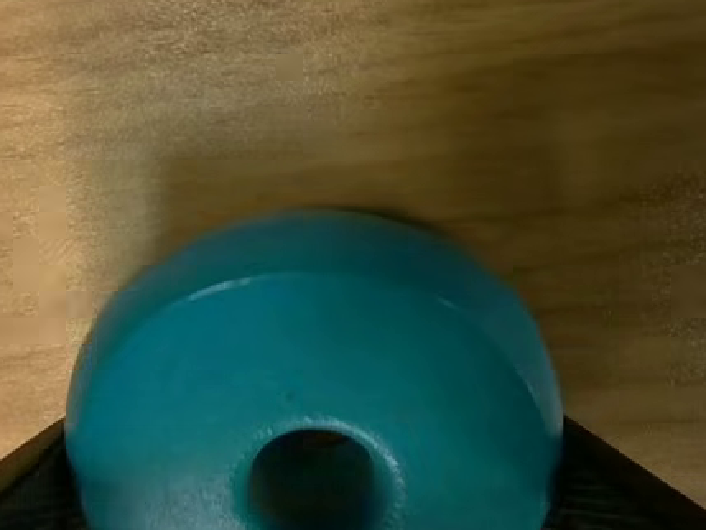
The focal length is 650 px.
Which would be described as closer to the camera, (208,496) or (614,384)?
(208,496)

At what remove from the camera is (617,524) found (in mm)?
66

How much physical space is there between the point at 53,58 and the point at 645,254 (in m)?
0.082

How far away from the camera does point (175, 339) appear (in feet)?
0.221

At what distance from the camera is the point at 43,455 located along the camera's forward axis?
0.072 meters

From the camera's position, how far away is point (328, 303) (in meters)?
0.067

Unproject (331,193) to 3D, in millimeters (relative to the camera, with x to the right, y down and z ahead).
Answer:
(-3, -10, 85)

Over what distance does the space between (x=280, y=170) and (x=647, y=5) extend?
0.048 meters

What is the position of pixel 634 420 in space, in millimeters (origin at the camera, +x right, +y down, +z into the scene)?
(41, 23, 98)

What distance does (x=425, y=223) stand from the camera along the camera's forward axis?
3.41 inches

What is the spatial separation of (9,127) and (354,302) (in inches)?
2.12

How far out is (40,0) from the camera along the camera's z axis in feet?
0.250

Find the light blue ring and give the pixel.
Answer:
(315,405)

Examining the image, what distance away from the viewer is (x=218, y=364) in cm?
6.8

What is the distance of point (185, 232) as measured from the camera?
8.8 cm

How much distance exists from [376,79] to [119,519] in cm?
6.1
